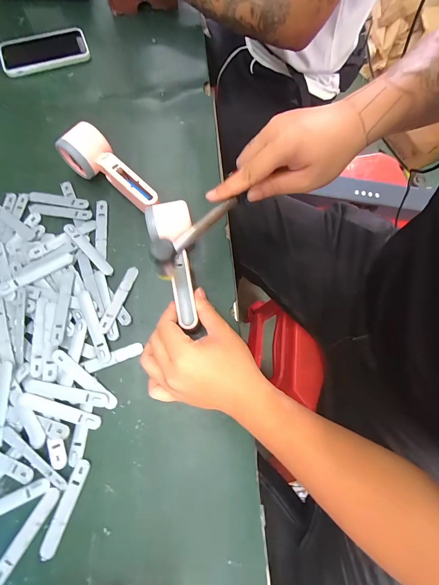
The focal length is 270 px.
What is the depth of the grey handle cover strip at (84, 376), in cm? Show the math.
Edges: (53, 353), (116, 406)
Physical size: about 9.7 cm
Size in pixels = sqrt((116 - 53)^2 + (406 - 353)^2) = 82 px
Depth = focal length * physical size / size in pixels = 270 * 9.7 / 82 = 31.9 cm
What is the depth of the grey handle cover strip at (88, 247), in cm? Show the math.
Edges: (65, 225), (112, 274)
Physical size: about 9.2 cm
Size in pixels = sqrt((112 - 65)^2 + (274 - 225)^2) = 68 px
Depth = focal length * physical size / size in pixels = 270 * 9.2 / 68 = 36.5 cm
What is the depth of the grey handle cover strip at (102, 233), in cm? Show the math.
Edges: (102, 200), (100, 254)
Physical size: about 7.6 cm
Size in pixels = sqrt((102 - 100)^2 + (254 - 200)^2) = 54 px
Depth = focal length * physical size / size in pixels = 270 * 7.6 / 54 = 38.0 cm
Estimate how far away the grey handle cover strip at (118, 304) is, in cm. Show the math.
Edges: (136, 267), (101, 332)
Physical size: about 9.5 cm
Size in pixels = sqrt((136 - 101)^2 + (332 - 267)^2) = 74 px
Depth = focal length * physical size / size in pixels = 270 * 9.5 / 74 = 34.7 cm
